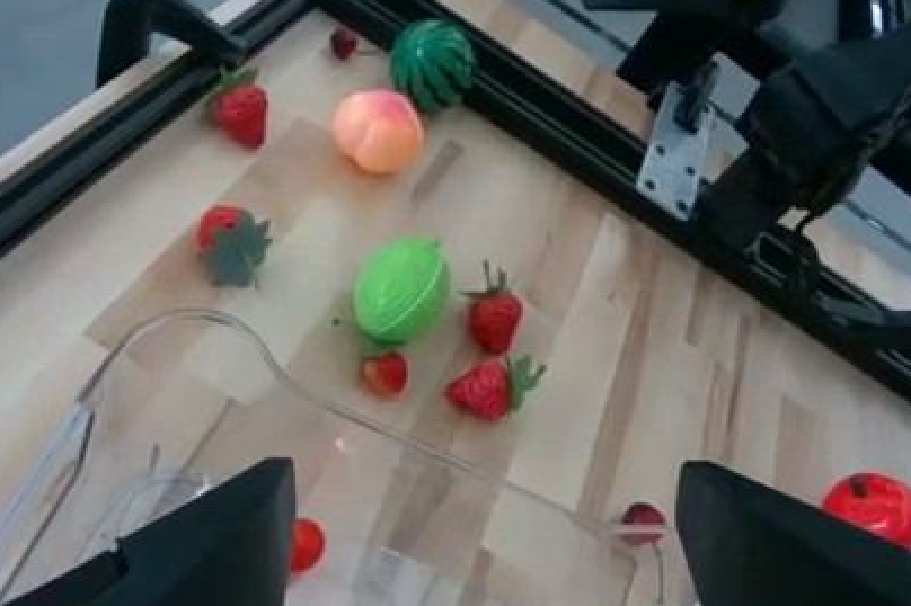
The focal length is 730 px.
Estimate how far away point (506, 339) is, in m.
0.434
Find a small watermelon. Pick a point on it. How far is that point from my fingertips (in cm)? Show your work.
Where the fingertips would meet: at (491, 491), depth ~ 11.0 cm
Small watermelon: at (434, 59), depth ~ 50.4 cm
Ahead = object depth - fingertip depth = 50.4 - 11.0 = 39.4 cm
Right of the fingertips ~ -0.3 cm
Down from the fingertips ~ -23.0 cm
Total distance = sqrt(ahead**2 + right**2 + down**2) = sqrt(39.4**2 + (-0.3)**2 + (-23.0)**2) = 45.6 cm
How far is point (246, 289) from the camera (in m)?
0.395
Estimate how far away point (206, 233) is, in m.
0.380
